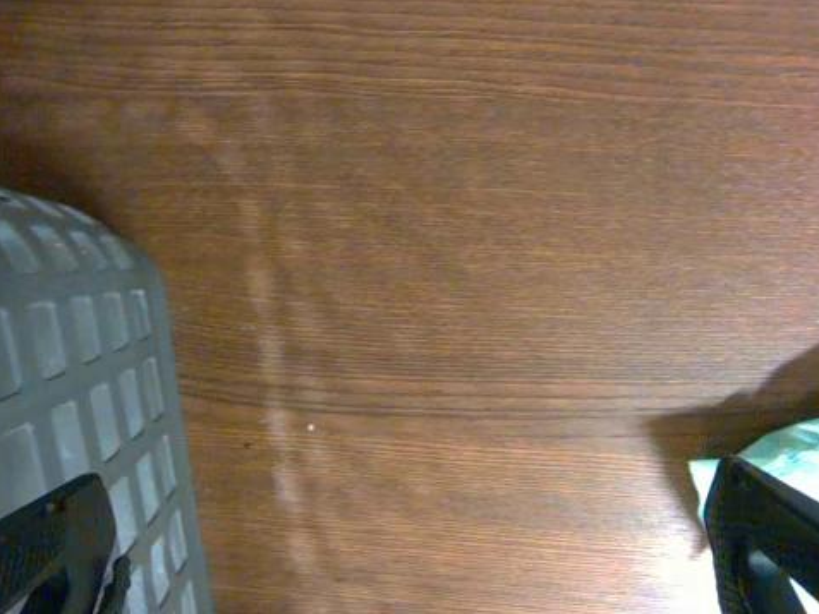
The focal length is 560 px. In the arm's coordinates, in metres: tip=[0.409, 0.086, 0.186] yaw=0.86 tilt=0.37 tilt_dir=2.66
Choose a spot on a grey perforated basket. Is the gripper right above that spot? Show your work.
Grey perforated basket: at (11, 379)
Spot straight below the gripper: (428, 335)
Offset right in the picture ≈ -0.116 m
Offset up in the picture ≈ 0.006 m (measured parallel to the ground, though from here the point appears below the landing spot)
Picture right, in the arm's axes = (cos(yaw), sin(yaw)) = (cos(0.86), sin(0.86)) = (0.652, 0.758)
Picture up, in the arm's axes = (-sin(yaw), cos(yaw)) = (-0.758, 0.652)
Move = offset right · picture right + offset up · picture up = -0.116 · (0.652, 0.758) + 0.006 · (-0.758, 0.652) = (-0.080, -0.084) m
Target = tip + move = (0.409, 0.086) + (-0.080, -0.084) = (0.329, 0.002) m
Length of the move = √((-0.080)² + (-0.084)²) = 0.116 m
Lined up (within 0.02 m)? 0.116 ≥ 0.02, so no
